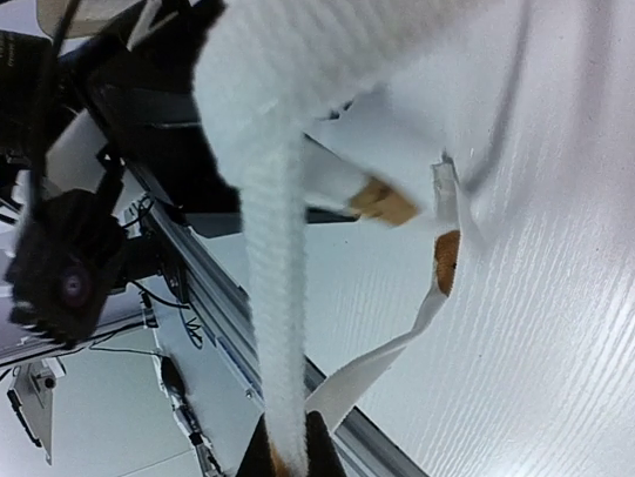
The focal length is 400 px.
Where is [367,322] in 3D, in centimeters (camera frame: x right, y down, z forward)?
(3.0, 5.0, 23.8)

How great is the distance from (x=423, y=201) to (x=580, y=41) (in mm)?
99

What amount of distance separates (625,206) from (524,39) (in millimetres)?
67

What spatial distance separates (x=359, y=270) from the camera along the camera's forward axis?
232 millimetres

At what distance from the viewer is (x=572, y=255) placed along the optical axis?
12.7 cm

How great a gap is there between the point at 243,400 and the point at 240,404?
2.4 cm

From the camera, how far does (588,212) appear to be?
0.389ft

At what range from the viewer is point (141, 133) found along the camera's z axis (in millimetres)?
137

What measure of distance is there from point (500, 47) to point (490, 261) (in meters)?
0.09

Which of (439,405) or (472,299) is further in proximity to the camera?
(439,405)

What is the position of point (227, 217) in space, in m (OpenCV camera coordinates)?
(-0.037, -0.008, 0.162)

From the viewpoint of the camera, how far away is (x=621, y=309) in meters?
0.11

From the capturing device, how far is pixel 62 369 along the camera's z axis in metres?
0.80

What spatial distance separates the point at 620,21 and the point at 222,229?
0.561 ft

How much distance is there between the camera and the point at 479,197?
0.510ft

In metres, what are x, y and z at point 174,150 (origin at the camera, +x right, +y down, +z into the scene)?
(-0.057, -0.035, 0.152)

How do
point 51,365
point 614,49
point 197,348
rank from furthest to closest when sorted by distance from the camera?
point 51,365 → point 197,348 → point 614,49

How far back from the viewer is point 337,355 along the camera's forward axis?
0.28 m

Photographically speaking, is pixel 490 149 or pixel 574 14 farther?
pixel 490 149

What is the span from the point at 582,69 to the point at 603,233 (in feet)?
0.18

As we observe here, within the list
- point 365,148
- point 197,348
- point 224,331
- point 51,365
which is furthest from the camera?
point 51,365

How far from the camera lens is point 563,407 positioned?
0.14 meters

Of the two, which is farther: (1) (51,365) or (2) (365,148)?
(1) (51,365)
